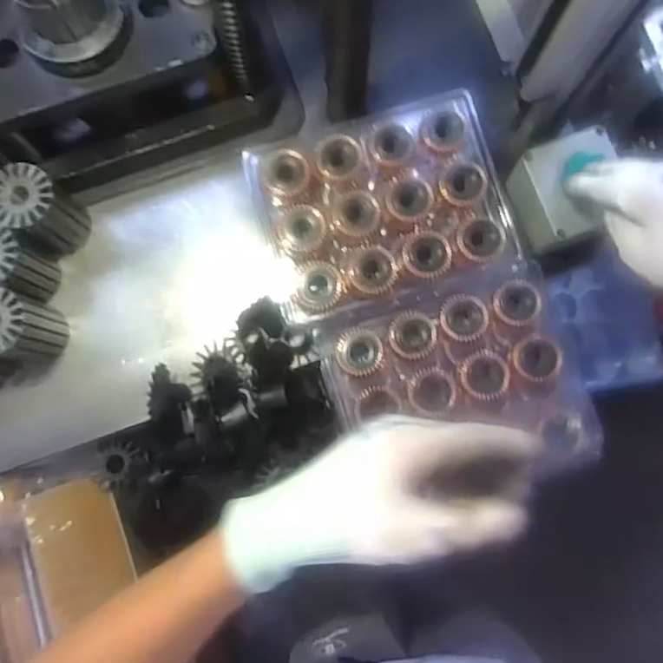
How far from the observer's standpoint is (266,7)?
1.925ft

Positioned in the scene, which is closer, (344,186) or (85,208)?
(344,186)

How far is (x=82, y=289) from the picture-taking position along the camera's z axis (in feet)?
1.836

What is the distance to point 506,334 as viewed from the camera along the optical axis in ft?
1.657

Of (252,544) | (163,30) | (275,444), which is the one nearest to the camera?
(252,544)

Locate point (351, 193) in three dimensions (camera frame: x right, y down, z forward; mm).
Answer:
(16, -110, 486)

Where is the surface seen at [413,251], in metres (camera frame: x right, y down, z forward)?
(0.063, -0.062, 0.472)

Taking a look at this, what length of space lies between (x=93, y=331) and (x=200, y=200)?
15.4cm

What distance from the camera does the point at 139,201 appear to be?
0.564m

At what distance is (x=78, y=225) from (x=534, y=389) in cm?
42.7

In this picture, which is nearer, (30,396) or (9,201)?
(9,201)

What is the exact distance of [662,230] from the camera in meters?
0.390

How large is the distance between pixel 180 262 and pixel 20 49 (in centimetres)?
20.3

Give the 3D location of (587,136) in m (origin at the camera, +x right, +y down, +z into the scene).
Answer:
(0.214, -0.163, 0.510)

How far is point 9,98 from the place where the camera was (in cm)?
46.5

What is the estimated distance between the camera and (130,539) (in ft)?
1.828

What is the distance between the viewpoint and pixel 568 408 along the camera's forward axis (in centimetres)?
49.4

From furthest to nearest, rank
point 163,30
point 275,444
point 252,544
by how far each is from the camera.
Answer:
point 275,444 > point 163,30 > point 252,544

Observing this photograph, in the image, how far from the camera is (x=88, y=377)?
54.7cm

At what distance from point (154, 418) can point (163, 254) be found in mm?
148

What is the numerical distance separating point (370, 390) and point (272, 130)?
0.268 meters

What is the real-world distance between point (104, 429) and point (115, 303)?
0.113m
